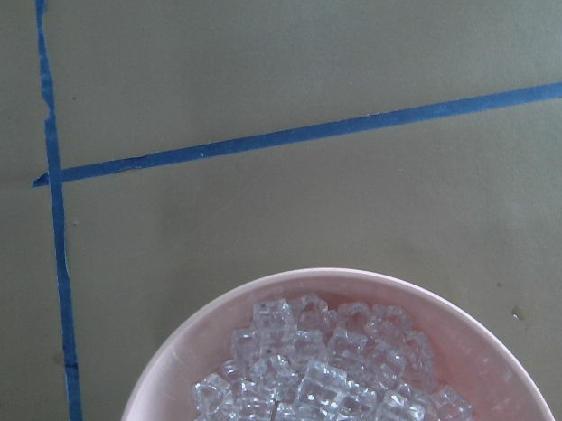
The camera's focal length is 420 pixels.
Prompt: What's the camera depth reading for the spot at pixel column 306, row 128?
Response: about 29.8 cm

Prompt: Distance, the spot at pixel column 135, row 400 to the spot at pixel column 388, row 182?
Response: about 20.2 cm

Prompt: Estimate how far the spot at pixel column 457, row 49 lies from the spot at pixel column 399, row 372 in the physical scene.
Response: about 21.9 cm

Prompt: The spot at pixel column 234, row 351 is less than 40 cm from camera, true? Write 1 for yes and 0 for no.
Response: 1

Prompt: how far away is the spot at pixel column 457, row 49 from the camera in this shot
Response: about 29.1 cm

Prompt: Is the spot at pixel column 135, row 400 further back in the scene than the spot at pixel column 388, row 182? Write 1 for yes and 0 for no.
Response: 0

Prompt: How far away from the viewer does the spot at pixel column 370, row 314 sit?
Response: about 24.2 cm

